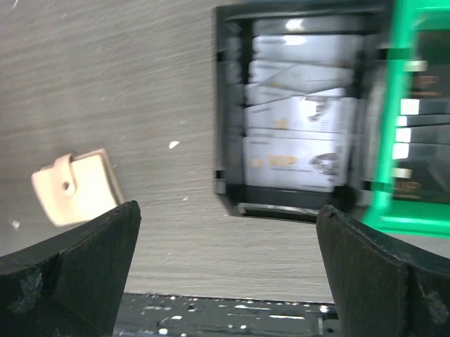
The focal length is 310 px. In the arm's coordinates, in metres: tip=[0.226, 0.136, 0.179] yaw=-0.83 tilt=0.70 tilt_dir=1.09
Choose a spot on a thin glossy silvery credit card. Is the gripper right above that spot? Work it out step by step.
Thin glossy silvery credit card: at (292, 164)
Where the gripper would land: (272, 157)
Offset right in the image ~ 0.019 m
Offset up in the image ~ -0.006 m
Image right, in the arm's axes = (cos(yaw), sin(yaw)) = (cos(-0.83), sin(-0.83)) = (0.675, -0.738)
Image up, in the arm's axes = (-sin(yaw), cos(yaw)) = (0.738, 0.675)
Move = offset right * image right + offset up * image up = 0.019 * (0.675, -0.738) + (-0.006) * (0.738, 0.675) = (0.008, -0.018) m
Target = tip + move = (0.226, 0.136) + (0.008, -0.018) = (0.234, 0.118) m
Length of the move = sqrt(0.008**2 + (-0.018)**2) = 0.01970 m
Lined up (within 0.02 m)? 0.01970 < 0.02, so yes
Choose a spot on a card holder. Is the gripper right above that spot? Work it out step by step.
Card holder: at (75, 184)
Where the gripper would land: (272, 157)
Offset right in the image ~ -0.228 m
Offset up in the image ~ -0.041 m
Image right, in the arm's axes = (cos(yaw), sin(yaw)) = (cos(-0.83), sin(-0.83)) = (0.675, -0.738)
Image up, in the arm's axes = (-sin(yaw), cos(yaw)) = (0.738, 0.675)
Move = offset right * image right + offset up * image up = -0.228 * (0.675, -0.738) + (-0.041) * (0.738, 0.675) = (-0.184, 0.141) m
Target = tip + move = (0.226, 0.136) + (-0.184, 0.141) = (0.042, 0.277) m
Length of the move = sqrt((-0.184)**2 + 0.141**2) = 0.232 m
Lined up (within 0.02 m)? 0.232 >= 0.02, so no
